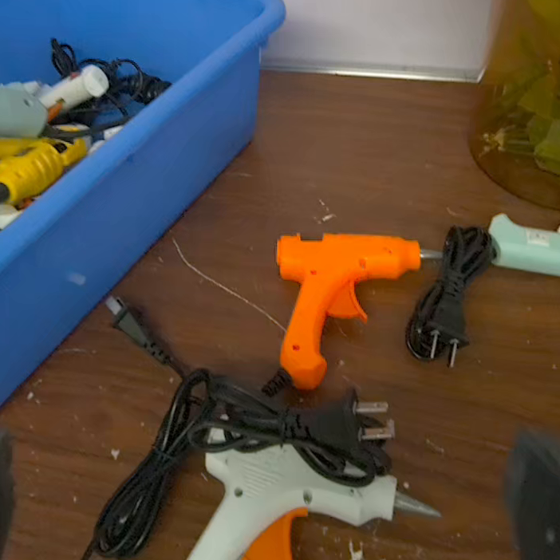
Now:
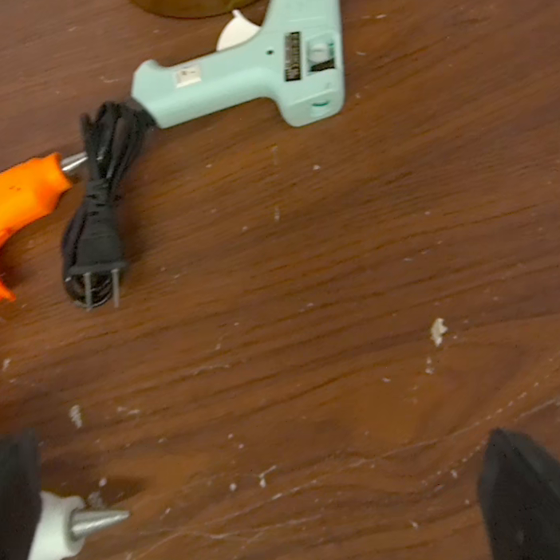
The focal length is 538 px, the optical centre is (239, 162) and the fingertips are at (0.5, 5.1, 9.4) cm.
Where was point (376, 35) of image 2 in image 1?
out of view
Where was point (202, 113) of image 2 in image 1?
[535, 270]
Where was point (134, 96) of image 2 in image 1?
[490, 232]
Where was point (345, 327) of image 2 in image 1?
out of view
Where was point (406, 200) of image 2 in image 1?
out of view
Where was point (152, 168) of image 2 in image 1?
[480, 288]
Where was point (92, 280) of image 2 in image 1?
[438, 339]
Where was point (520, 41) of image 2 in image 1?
out of view
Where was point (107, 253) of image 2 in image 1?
[457, 325]
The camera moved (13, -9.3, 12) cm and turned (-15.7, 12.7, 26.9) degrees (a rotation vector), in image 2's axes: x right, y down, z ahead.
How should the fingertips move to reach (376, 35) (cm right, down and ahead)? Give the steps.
Same point in image 1: out of view, so can't triangulate
Depth by eye ≈ 31.0 cm
Right of the camera ≈ 7.9 cm
Down from the camera ≈ -6.8 cm
Offset = (right, down, depth) − fingertips = (7.9, -6.8, 31.0) − (0.5, 5.1, 9.4) = (7.4, -11.9, 21.6) cm
Between the fingers? no
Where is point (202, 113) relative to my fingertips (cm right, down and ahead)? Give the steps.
Same point in image 1: (535, 270)
Lens distortion: small
Corrected for the turn = (535, 270) rotated by (15.7, -12.7, -26.9) degrees = (383, 15)
Disparity in x = 383 − 202 = 181 px
Pixels from centre = 383 − 239 = 144 px
Depth = (focal length × move right − pixels from centre × move ahead) / disparity = (538 × 13 − 144 × 12) / 181 = (6994 − 1728) / 181 = 5266 / 181 = 29.1 cm
Right of the camera ≈ -2.0 cm
Down from the camera ≈ -2.5 cm
Offset = (right, down, depth) − fingertips = (-2.0, -2.5, 29.1) − (0.5, 5.1, 9.4) = (-2.5, -7.6, 19.7) cm
Between the fingers? no
